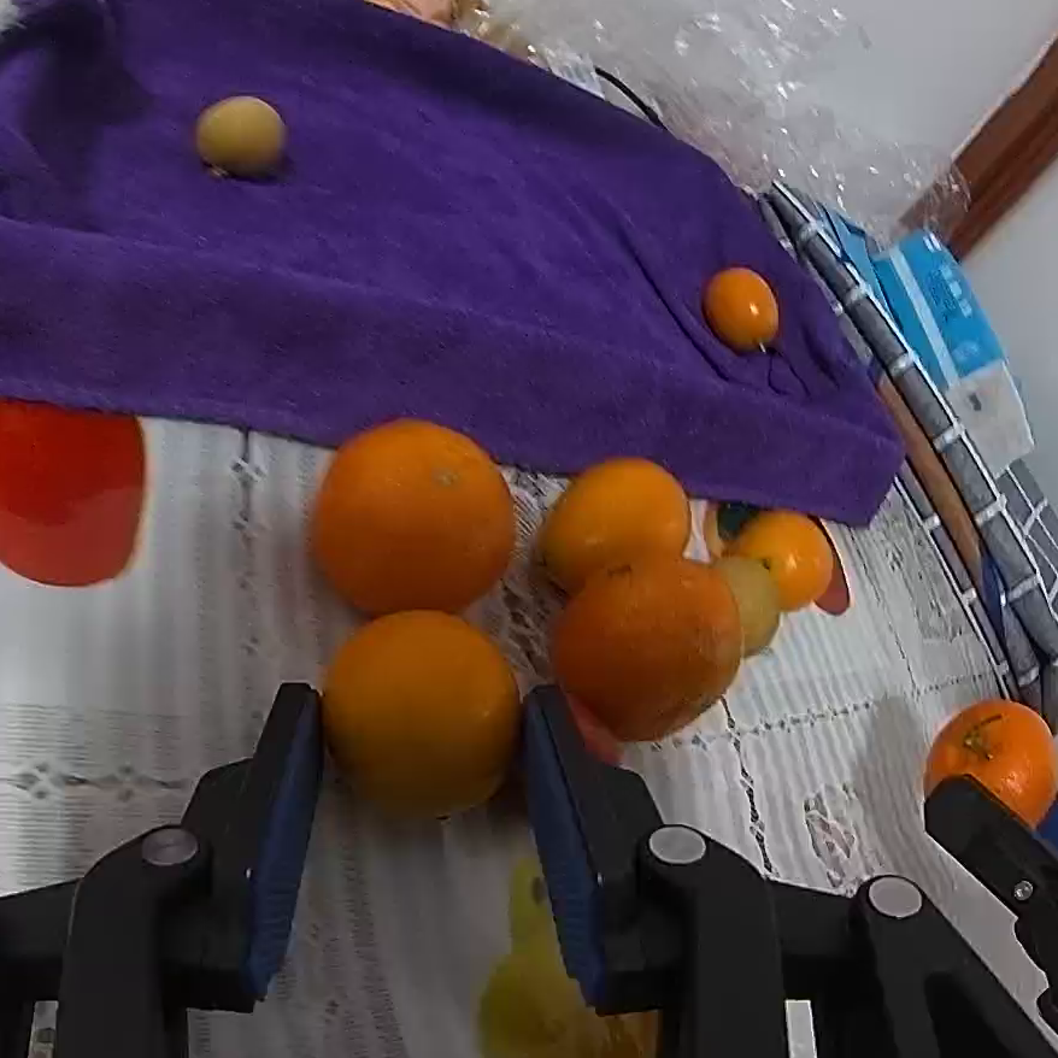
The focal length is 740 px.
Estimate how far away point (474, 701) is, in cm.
11.1
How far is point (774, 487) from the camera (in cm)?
23.2
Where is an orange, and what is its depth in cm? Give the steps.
Pixel: (419, 715)
Edge pixels: (421, 611), (421, 816)
Span in pixels = 816 - 611 = 205 px
Actual span ≈ 3.3 cm
Depth = focal length × actual span / span in pixels = 740 × 3.3 / 205 = 11.9 cm
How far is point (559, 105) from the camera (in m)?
0.31
